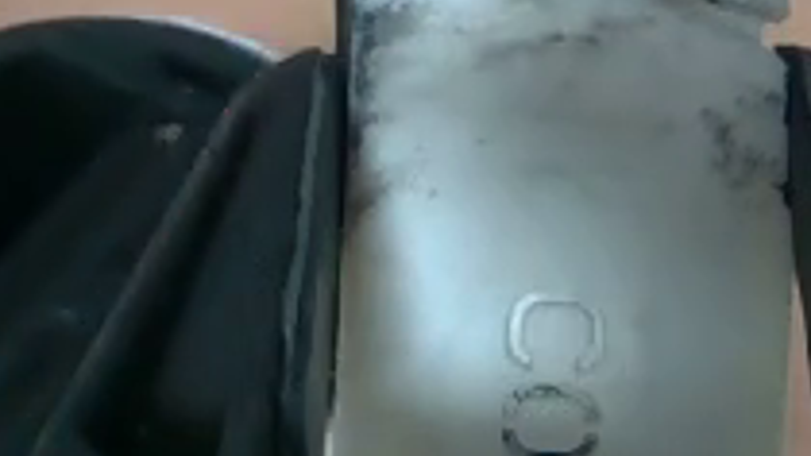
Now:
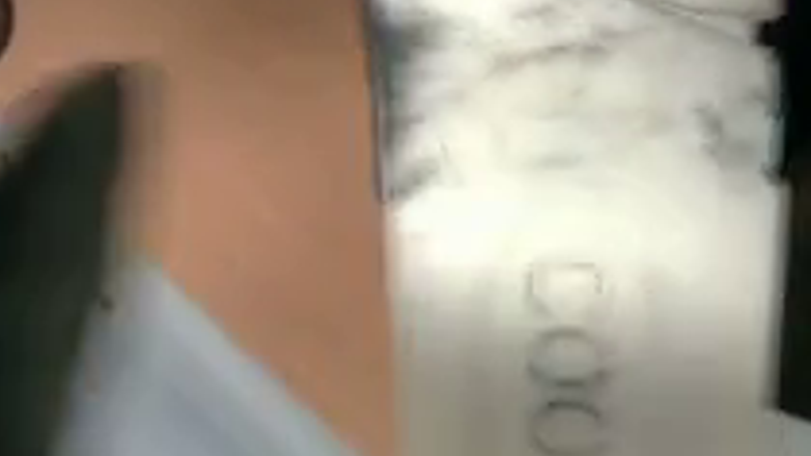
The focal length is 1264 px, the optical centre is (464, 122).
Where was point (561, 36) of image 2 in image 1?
moved
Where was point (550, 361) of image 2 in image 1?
moved
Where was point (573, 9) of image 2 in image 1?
moved
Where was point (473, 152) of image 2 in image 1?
moved
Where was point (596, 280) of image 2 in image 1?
moved
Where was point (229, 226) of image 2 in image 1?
out of view
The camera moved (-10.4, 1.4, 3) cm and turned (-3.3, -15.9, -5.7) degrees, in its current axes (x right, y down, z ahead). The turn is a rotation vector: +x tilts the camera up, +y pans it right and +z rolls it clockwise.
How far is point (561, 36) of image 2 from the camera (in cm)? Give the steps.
Match in image 1: it moved, so can't triangulate
Depth by eye ~ 11.7 cm
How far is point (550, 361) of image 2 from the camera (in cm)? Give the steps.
Match in image 1: it moved, so can't triangulate
Depth by eye ~ 11.4 cm
